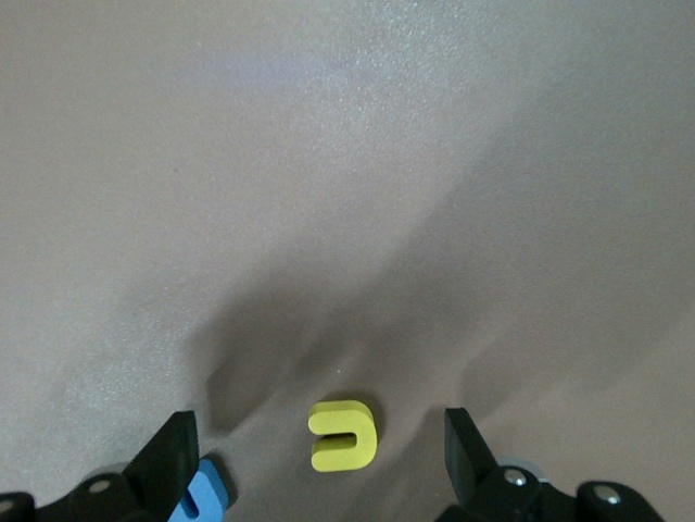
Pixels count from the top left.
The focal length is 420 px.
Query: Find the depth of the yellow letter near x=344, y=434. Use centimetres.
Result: 15.8 centimetres
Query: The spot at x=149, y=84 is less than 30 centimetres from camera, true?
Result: yes
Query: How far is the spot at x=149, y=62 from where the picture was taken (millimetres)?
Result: 140 millimetres
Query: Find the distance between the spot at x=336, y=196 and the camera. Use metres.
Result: 0.147 metres
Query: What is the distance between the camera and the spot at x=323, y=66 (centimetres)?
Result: 14.1 centimetres
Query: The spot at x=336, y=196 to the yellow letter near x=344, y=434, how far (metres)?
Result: 0.088 metres
